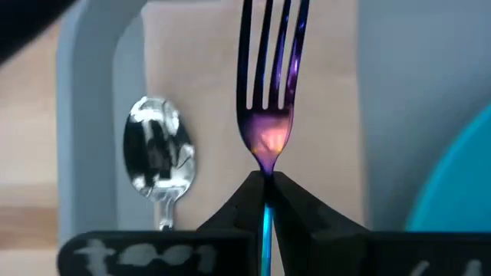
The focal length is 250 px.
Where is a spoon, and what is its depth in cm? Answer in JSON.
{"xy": [159, 148], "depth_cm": 13.3}
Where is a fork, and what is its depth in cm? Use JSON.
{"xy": [265, 123], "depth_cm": 9.6}
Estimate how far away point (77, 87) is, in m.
0.138
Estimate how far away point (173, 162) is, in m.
0.135
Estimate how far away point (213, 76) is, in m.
0.146
